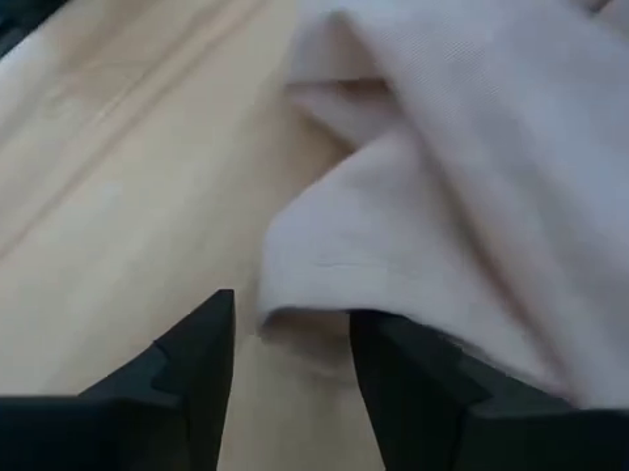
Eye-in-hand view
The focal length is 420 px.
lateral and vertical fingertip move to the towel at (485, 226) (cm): right by 4.7 / up by 2.1
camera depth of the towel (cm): 10.5
